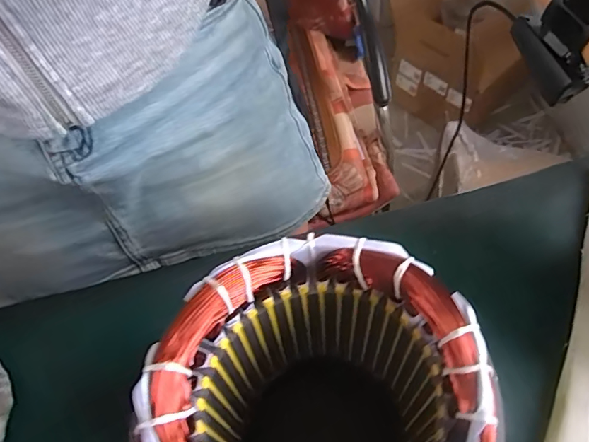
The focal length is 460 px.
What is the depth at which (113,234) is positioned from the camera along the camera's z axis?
494 millimetres

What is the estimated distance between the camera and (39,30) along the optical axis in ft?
0.96

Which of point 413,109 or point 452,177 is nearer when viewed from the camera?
point 452,177

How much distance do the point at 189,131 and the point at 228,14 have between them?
10.2 cm

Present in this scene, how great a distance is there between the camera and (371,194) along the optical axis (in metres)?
0.71

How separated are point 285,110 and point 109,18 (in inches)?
7.81

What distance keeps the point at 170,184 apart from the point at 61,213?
9.9 centimetres

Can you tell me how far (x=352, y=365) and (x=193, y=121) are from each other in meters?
0.24

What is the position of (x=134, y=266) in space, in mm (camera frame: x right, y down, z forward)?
(-172, 49, 549)

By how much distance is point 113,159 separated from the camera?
391 millimetres

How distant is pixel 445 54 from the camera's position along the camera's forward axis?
49.56 inches

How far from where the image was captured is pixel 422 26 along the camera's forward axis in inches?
49.70

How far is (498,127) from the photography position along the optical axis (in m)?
1.39

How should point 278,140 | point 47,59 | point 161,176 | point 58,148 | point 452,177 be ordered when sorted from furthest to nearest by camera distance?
point 452,177 > point 278,140 > point 161,176 > point 58,148 > point 47,59

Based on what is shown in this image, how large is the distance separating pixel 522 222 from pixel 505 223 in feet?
0.05

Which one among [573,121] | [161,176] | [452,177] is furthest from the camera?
[573,121]

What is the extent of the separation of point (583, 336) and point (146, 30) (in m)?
0.39

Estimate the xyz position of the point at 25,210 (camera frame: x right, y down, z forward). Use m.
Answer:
(-0.229, -0.011, 0.444)

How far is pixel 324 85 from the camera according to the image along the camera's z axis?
0.79m

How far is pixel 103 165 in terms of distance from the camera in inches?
15.36

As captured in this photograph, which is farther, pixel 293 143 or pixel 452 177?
pixel 452 177

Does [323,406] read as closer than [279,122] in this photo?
Yes

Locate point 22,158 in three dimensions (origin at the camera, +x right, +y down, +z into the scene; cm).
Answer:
(-19.6, -4.8, 37.6)
